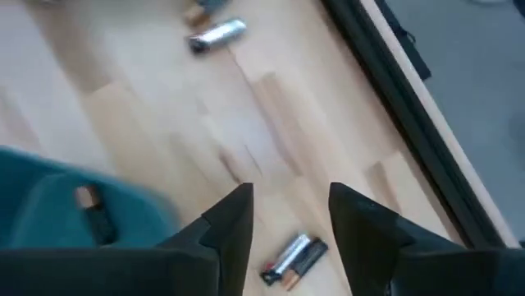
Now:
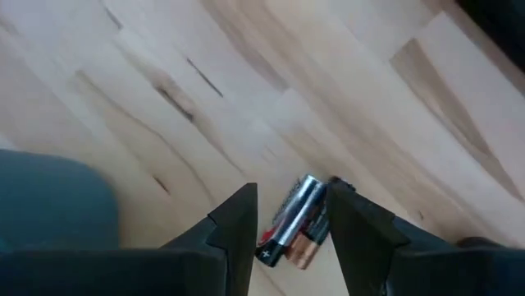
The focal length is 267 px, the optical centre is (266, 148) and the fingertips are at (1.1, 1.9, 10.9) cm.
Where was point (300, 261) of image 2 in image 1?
[287, 285]
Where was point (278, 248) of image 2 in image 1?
[275, 275]
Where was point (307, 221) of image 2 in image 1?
[295, 262]
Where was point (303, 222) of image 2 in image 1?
[293, 262]
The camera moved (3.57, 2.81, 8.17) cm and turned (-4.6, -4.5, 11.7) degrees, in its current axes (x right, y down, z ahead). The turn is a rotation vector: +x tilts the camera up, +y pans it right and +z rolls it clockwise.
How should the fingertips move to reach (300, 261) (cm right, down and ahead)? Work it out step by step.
Same point in image 1: (287, 285)
Lens distortion: small
Corrected for the turn = (287, 285) rotated by (4.6, 4.5, -11.7) degrees = (332, 252)
Parallax in x = 332 - 300 = 32 px
Pixels from centre = 332 - 266 = 66 px
Depth = (focal length · move right - pixels from centre · move ahead) / parallax = (267 · 3.57 - 66 · 8.17) / 32 = (953.19 - 539.22) / 32 = 413.97 / 32 = 12.9 cm
Right of the camera = (x - centre x) · depth / focal length = (300 - 266) · 12.9 / 267 = 1.6 cm
Down from the camera = (y - centre y) · depth / focal length = (261 - 148) · 12.9 / 267 = 5.5 cm
From the fingertips = (right, down, depth) - fingertips = (1.6, 5.5, 12.9) - (1.1, 1.9, 10.9) = (0.5, 3.6, 2.0) cm
Would the fingertips close on that exact spot? no
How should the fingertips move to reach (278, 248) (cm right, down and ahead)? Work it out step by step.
Same point in image 1: (275, 275)
Lens distortion: small
Corrected for the turn = (275, 275) rotated by (4.6, 4.5, -11.7) degrees = (318, 244)
Parallax in x = 318 - 278 = 40 px
Pixels from centre = 318 - 266 = 52 px
Depth = (focal length · move right - pixels from centre · move ahead) / parallax = (267 · 3.57 - 52 · 8.17) / 40 = (953.19 - 424.84) / 40 = 528.35 / 40 = 13.2 cm
Right of the camera = (x - centre x) · depth / focal length = (278 - 266) · 13.2 / 267 = 0.6 cm
Down from the camera = (y - centre y) · depth / focal length = (248 - 148) · 13.2 / 267 = 4.9 cm
From the fingertips = (right, down, depth) - fingertips = (0.6, 4.9, 13.2) - (1.1, 1.9, 10.9) = (-0.5, 3.0, 2.3) cm
Would the fingertips close on that exact spot? no
